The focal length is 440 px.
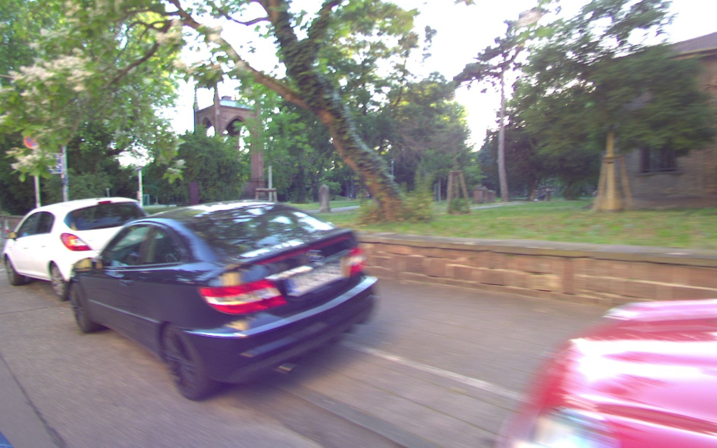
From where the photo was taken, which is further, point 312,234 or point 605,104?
point 605,104

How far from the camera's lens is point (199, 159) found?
31111 millimetres

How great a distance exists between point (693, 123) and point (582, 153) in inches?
1184

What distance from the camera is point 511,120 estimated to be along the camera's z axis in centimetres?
4298

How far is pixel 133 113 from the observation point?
1109 centimetres

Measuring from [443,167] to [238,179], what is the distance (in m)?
18.4

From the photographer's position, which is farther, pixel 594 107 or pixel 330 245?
pixel 594 107

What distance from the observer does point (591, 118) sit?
13.2m

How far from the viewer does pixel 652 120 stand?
1268cm

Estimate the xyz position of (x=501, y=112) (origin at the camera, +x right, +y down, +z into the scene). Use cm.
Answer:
(1364, -1039, 4281)

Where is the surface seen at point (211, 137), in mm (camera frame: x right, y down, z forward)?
(-11657, -6603, 33753)

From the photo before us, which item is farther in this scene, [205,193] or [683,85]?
[205,193]

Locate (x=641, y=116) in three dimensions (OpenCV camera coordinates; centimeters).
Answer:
(894, -333, 1443)

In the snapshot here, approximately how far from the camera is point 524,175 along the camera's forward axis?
44.2 metres

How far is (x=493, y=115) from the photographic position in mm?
46283

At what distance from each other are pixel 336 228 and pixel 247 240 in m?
0.85

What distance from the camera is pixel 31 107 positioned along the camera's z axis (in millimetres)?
8478

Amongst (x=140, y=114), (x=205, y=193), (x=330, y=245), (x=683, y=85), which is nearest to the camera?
(x=330, y=245)

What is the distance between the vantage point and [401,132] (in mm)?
33016

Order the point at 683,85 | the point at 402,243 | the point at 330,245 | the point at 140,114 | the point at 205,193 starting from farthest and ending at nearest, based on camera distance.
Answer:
the point at 205,193 > the point at 683,85 > the point at 140,114 > the point at 402,243 > the point at 330,245

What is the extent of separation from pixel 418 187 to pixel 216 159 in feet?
80.6

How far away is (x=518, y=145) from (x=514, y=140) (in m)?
1.24

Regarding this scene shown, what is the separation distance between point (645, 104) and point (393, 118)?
1691cm
